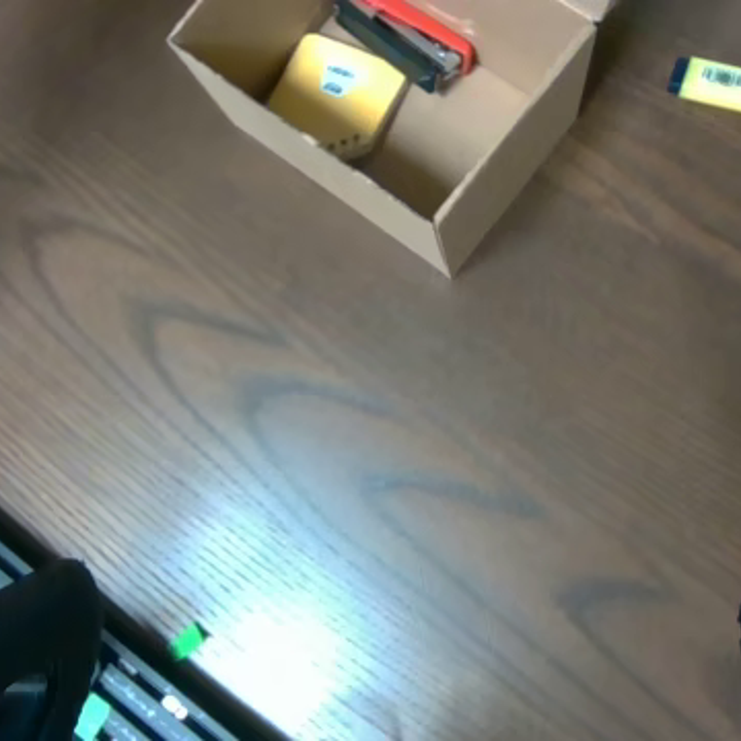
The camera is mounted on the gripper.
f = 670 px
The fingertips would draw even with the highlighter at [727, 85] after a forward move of 14.7 in.
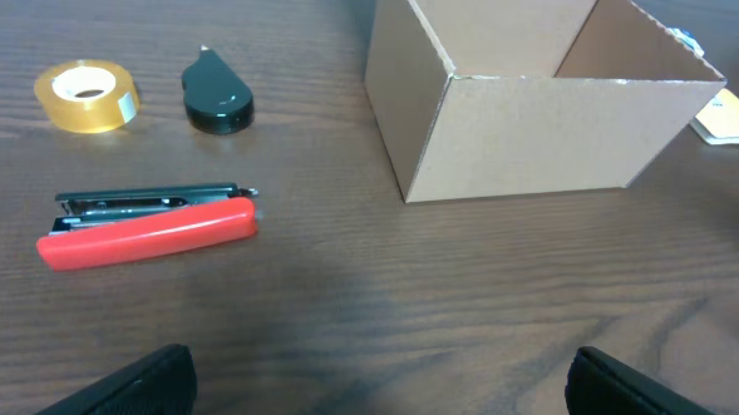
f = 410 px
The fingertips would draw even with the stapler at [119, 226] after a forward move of 4.5 in.
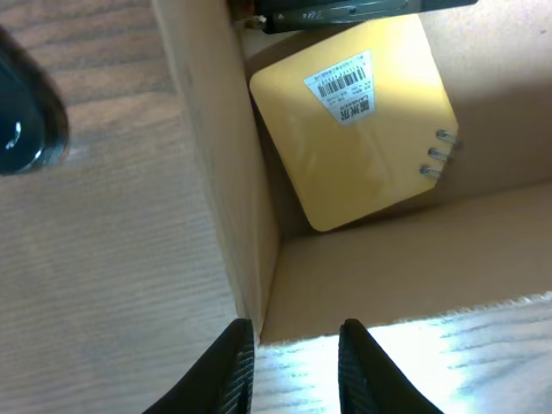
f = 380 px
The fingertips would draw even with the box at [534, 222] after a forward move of 2.2 in.
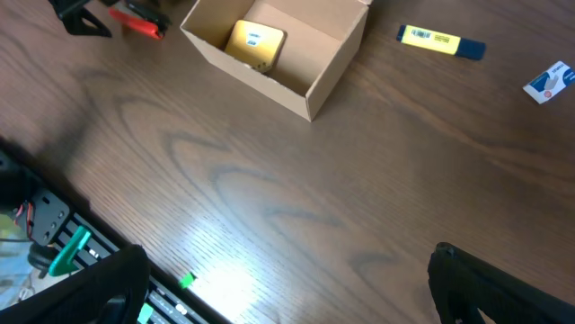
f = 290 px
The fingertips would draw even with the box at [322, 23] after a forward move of 15.6 in.
